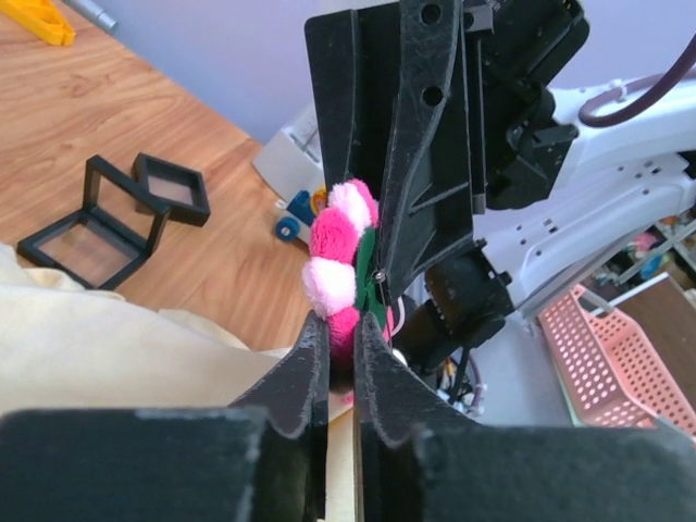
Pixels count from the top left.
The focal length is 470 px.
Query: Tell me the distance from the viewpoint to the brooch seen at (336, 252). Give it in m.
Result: 0.129 metres
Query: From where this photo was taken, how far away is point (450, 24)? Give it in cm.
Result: 17.6 centimetres
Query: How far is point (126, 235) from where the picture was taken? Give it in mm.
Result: 403 millimetres
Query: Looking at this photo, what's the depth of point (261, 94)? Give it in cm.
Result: 73.0 centimetres
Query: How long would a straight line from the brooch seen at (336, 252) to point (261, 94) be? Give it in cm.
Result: 66.7 centimetres
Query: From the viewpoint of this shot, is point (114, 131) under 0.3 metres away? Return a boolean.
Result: false
